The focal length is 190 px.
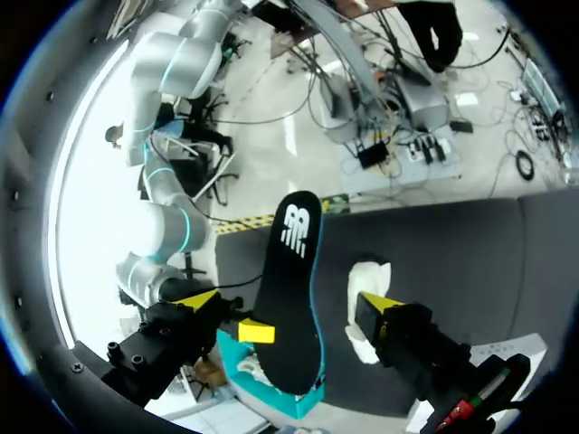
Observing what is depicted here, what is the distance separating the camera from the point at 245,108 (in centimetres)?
216.4

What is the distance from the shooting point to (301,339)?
176 mm

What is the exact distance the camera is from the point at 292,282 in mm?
195

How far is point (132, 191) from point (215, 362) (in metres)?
3.185

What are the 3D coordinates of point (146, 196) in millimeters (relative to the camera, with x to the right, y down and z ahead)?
(-2077, -369, 2144)

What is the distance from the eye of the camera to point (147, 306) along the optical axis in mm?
223

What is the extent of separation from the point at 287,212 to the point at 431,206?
1.174 ft

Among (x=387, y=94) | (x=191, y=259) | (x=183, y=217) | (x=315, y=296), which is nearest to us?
(x=183, y=217)

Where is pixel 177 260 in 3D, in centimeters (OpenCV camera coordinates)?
(-181.7, 61.7, 263.6)

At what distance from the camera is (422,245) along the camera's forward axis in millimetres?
369

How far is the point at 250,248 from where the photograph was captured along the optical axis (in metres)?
0.747

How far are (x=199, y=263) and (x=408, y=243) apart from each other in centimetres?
296.2

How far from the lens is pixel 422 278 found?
0.362 metres

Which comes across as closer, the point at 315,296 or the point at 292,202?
the point at 292,202

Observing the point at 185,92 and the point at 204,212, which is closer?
the point at 185,92

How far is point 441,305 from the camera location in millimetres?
318

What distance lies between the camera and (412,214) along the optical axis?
0.388 meters

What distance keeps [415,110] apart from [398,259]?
818mm

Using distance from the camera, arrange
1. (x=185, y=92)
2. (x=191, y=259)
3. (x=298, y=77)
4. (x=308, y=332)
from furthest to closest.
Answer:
(x=191, y=259) → (x=298, y=77) → (x=185, y=92) → (x=308, y=332)

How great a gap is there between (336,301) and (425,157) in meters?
0.907

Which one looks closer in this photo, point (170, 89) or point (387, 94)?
point (170, 89)

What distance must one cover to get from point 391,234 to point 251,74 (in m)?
2.973

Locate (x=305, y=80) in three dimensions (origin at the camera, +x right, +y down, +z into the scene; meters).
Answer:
(0.145, -1.465, 1.563)
